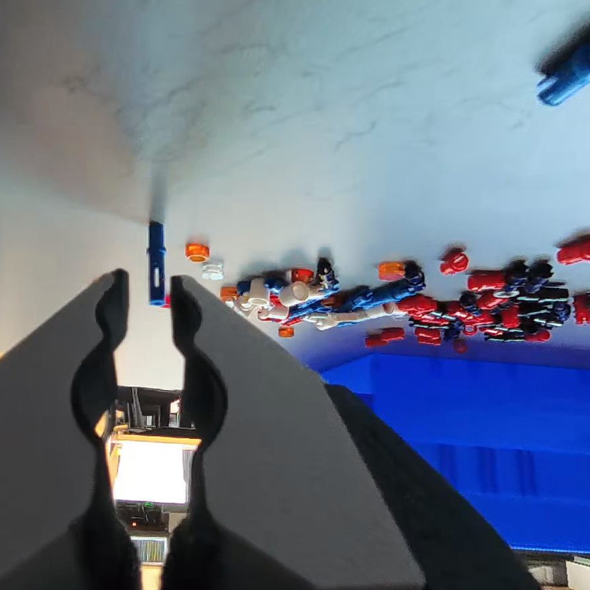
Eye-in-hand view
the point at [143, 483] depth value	378 centimetres
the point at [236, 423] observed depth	9 centimetres
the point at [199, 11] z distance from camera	8 centimetres
